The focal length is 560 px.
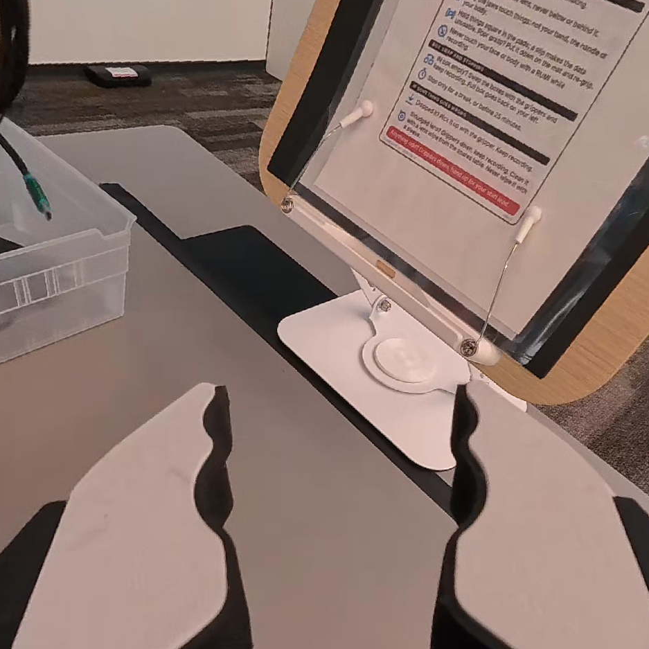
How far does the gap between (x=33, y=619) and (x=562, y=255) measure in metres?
0.341

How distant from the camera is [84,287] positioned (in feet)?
1.574

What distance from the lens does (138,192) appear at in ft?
2.354

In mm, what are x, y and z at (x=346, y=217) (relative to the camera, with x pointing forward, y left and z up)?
(442, -19, 74)

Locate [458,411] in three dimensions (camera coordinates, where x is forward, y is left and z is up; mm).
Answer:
(120, -30, -20)

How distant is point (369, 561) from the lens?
37.5 cm

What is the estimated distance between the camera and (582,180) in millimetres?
340

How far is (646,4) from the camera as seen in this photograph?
32.2 cm

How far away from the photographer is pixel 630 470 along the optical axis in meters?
1.517

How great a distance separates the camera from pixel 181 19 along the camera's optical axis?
321.9cm

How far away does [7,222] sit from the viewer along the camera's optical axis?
61.4 centimetres

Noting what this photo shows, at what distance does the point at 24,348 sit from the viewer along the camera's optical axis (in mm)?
469

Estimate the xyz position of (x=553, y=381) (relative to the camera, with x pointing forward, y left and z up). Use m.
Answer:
(0.345, -0.146, -0.039)
